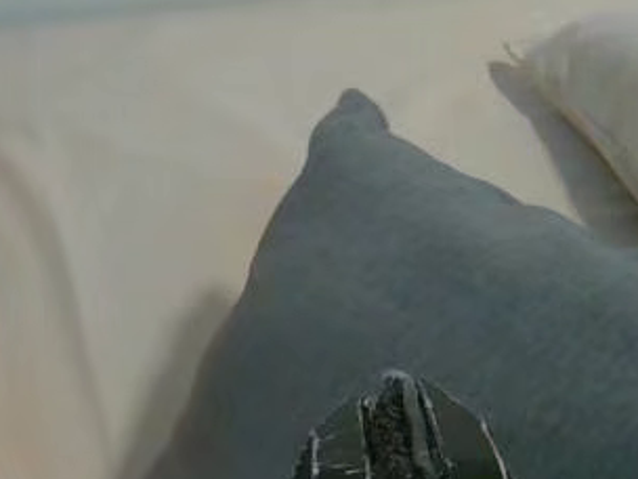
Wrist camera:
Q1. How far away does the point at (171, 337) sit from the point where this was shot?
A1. 53.1cm

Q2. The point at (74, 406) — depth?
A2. 49.2cm

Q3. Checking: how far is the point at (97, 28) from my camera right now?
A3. 81.4cm

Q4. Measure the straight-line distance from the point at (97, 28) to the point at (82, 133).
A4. 17.9cm

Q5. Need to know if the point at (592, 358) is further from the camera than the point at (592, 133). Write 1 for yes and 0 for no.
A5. 0

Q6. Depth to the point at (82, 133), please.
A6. 68.0cm

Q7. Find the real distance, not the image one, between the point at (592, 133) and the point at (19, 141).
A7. 44.3cm

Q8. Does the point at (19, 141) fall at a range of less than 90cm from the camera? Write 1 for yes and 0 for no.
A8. 1

